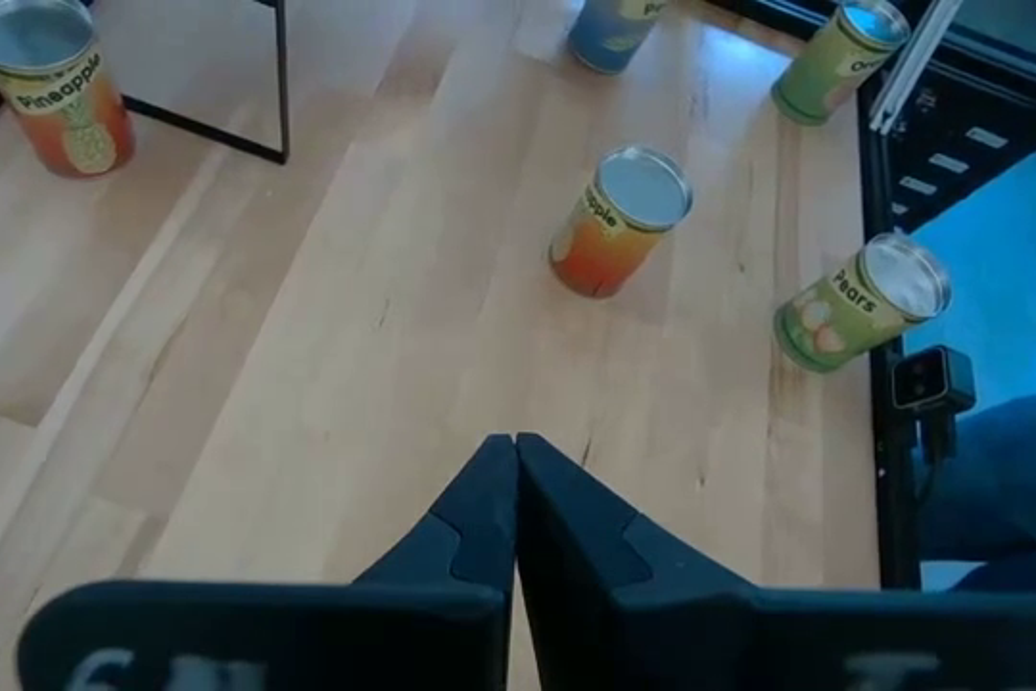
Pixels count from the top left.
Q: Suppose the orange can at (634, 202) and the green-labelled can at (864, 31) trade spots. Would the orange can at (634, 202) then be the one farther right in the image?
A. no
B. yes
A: B. yes
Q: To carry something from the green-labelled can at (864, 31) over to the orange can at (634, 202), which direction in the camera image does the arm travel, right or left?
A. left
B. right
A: A. left
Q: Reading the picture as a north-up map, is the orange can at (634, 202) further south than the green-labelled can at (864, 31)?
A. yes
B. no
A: A. yes
